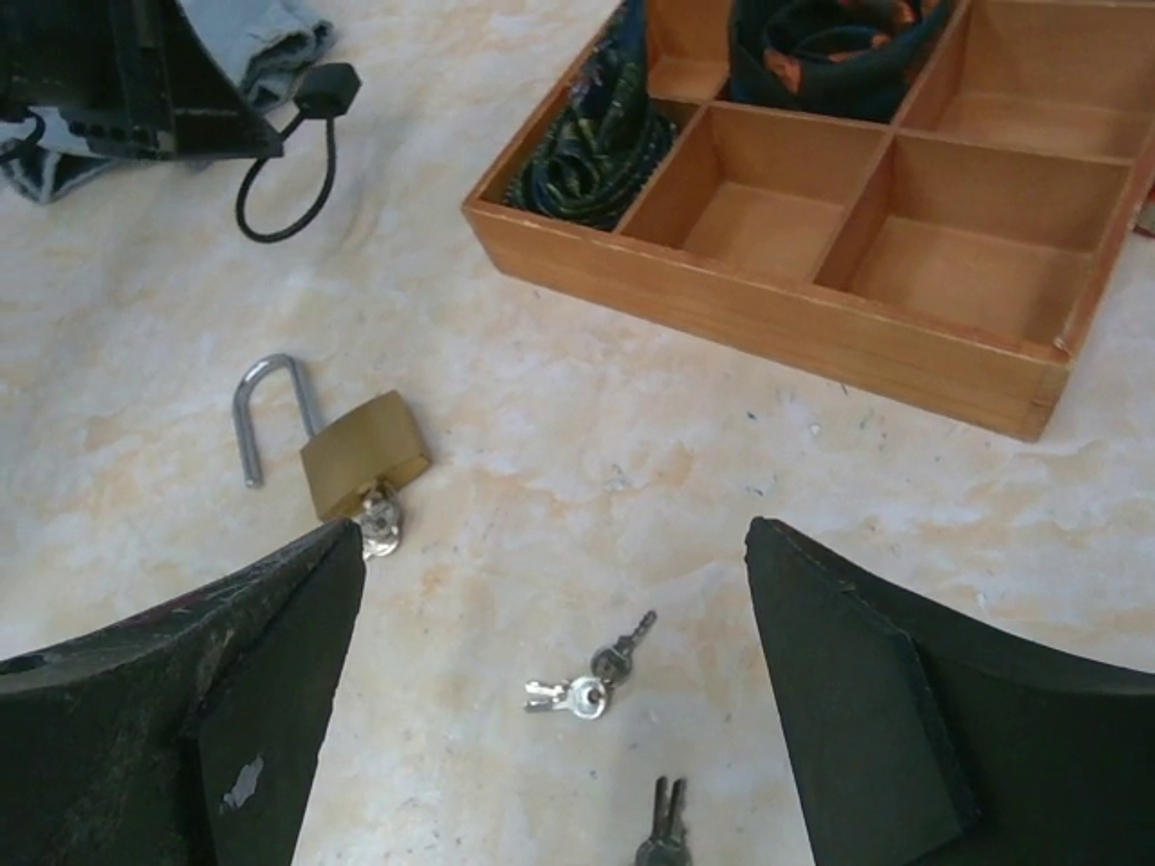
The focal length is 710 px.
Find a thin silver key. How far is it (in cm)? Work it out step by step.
Location: (583, 695)
Edge pixels: (527, 698), (609, 698)
Apparent size = 609 - 527 = 82 px
True size ≈ 3.1 cm
Depth = focal length · true size / apparent size = 710 · 3.1 / 82 = 26.8 cm
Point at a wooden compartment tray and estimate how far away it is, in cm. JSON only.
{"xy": [921, 260], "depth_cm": 29.6}
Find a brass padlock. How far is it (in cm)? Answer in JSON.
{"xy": [358, 459], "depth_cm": 32.4}
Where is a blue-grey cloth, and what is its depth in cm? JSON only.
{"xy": [262, 40], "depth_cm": 51.8}
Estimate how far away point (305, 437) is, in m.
0.364
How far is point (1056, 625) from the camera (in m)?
0.223
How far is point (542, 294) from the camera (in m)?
0.360
